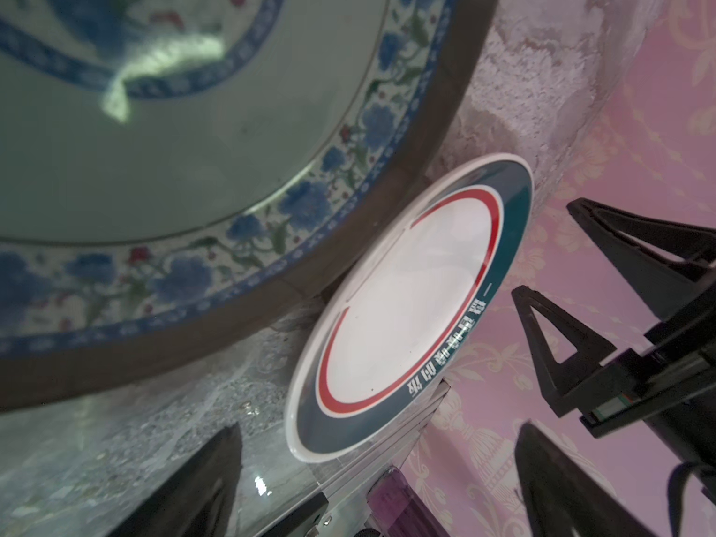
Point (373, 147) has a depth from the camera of 3.6 in.
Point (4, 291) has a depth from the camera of 2.2 in.
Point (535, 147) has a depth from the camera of 7.6 in.
